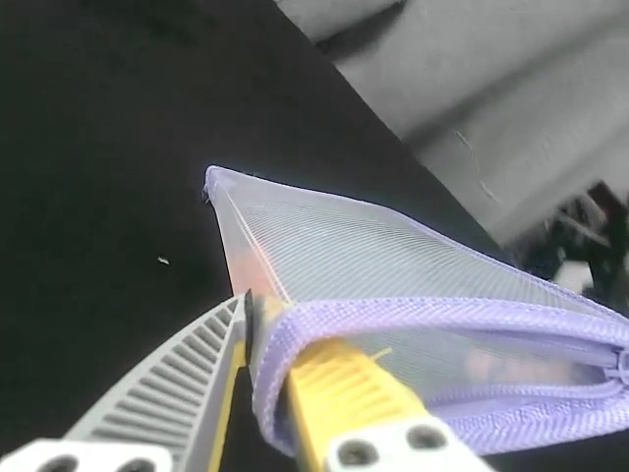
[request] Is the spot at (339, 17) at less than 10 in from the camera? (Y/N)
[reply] N
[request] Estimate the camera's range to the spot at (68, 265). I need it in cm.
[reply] About 29.8 cm
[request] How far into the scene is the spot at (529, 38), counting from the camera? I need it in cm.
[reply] About 47.7 cm
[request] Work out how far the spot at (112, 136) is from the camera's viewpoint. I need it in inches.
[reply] About 13.2 in
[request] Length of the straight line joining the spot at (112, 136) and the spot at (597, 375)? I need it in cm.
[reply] About 32.7 cm
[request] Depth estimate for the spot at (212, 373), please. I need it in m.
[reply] About 0.097 m
